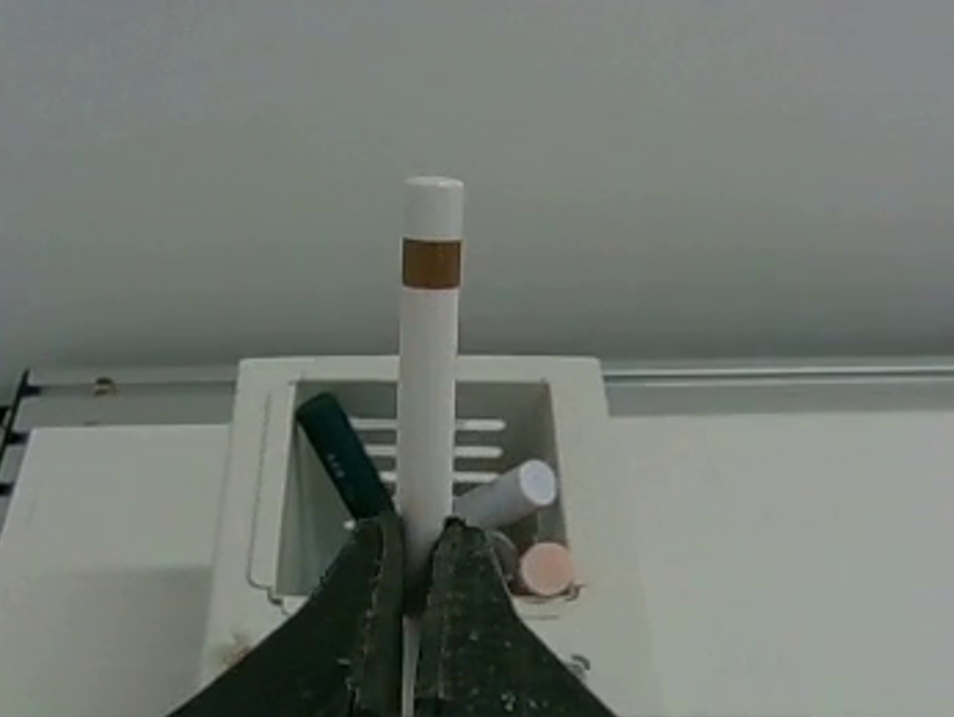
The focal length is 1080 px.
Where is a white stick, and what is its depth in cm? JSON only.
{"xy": [431, 343], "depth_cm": 13.3}
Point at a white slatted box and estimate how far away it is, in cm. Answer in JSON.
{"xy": [263, 495], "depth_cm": 28.5}
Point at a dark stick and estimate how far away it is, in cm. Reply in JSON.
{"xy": [340, 453], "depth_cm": 30.6}
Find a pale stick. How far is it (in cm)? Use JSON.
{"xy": [511, 495], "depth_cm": 29.0}
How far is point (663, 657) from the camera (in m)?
0.40
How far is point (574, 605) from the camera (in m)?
0.27
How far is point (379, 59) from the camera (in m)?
0.44
